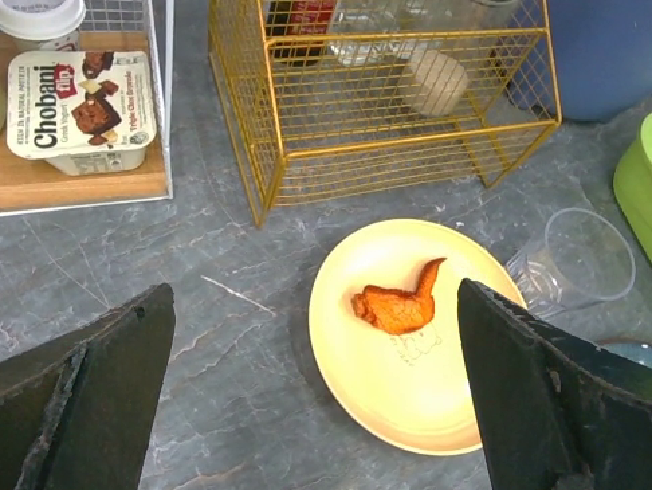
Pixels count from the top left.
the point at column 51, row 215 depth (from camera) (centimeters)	42.8
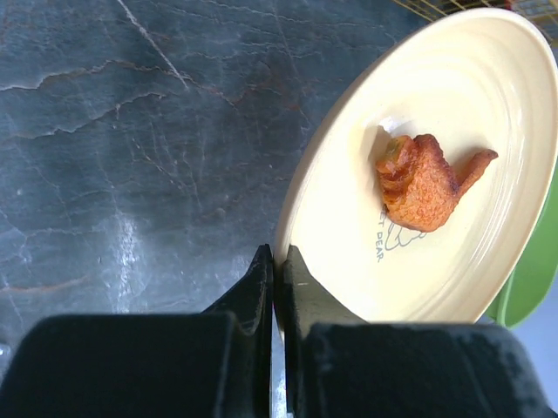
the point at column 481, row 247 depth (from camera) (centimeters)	23.4
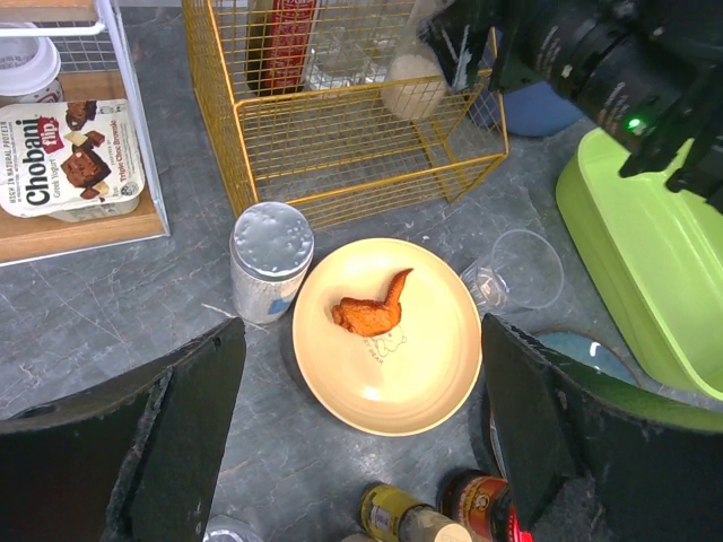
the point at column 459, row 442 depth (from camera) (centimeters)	45.2
